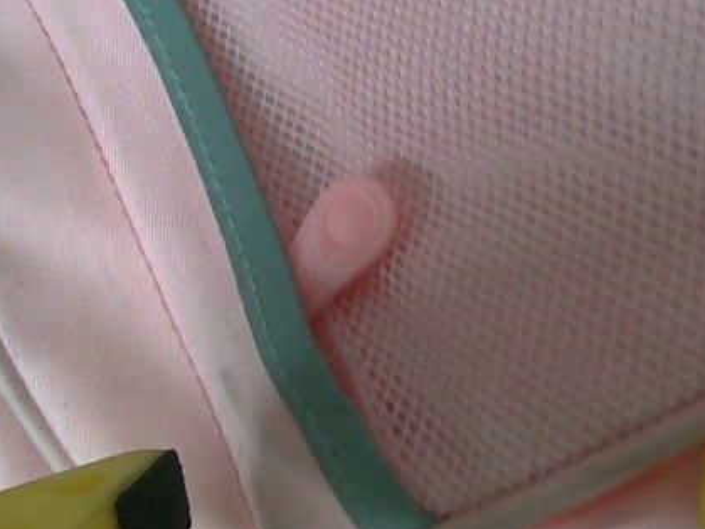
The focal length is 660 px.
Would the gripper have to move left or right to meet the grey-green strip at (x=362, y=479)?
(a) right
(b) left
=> b
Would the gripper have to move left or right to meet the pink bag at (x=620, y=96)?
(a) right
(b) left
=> a
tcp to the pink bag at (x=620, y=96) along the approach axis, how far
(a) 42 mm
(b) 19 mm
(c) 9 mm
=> b
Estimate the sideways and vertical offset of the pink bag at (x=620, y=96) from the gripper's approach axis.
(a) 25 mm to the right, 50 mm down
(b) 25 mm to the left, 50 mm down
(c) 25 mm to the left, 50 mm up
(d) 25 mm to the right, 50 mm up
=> d
